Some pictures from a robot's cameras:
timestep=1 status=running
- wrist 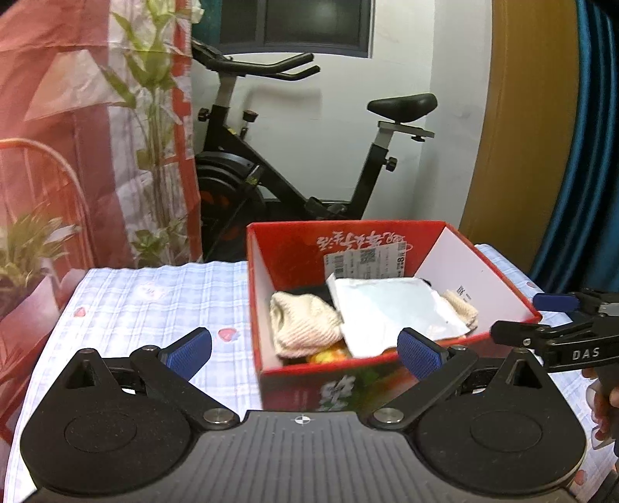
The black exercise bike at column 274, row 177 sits 102.9 centimeters from the camera.
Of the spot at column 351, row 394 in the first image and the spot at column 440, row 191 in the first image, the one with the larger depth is the spot at column 440, row 191 in the first image.
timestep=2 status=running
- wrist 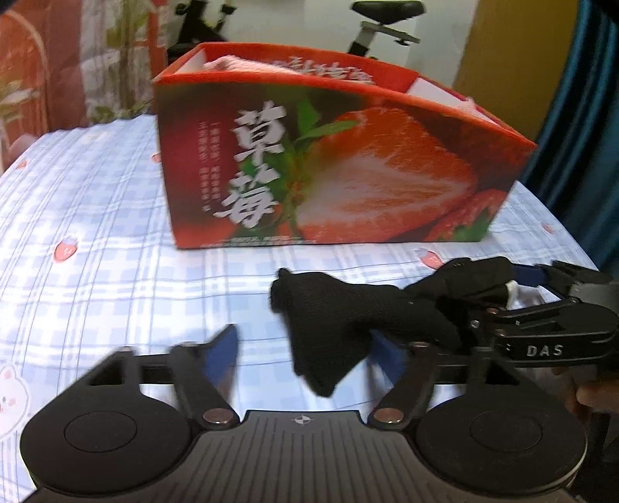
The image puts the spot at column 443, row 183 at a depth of 20.5 centimeters.
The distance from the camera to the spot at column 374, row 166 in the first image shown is 96.5 centimeters.
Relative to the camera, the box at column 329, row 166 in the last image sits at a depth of 17.8 centimeters.
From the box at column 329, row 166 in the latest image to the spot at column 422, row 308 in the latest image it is 10.3 centimeters.
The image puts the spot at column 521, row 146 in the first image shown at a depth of 56.8 centimeters.
